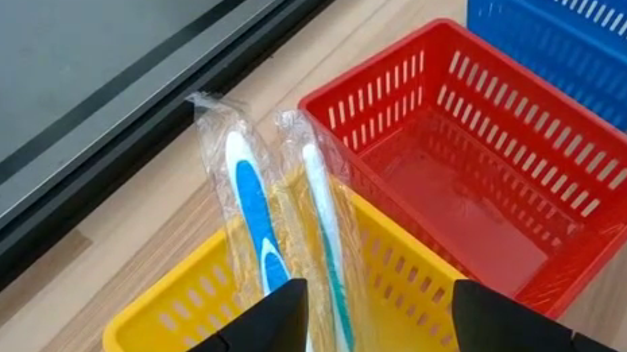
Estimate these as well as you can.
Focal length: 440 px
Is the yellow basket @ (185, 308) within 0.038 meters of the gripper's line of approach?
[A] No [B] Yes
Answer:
A
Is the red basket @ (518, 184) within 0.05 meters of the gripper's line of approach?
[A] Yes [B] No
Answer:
B
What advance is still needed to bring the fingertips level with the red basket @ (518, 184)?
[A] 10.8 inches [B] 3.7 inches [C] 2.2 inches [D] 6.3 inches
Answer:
D
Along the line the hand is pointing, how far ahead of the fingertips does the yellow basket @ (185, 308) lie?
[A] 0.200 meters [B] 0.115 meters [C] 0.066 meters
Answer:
C
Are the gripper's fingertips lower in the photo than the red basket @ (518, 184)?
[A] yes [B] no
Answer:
A
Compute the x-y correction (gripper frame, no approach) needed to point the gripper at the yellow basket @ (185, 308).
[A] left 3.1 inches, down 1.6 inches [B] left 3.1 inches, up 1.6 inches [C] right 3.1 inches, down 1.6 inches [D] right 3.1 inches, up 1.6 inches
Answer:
A
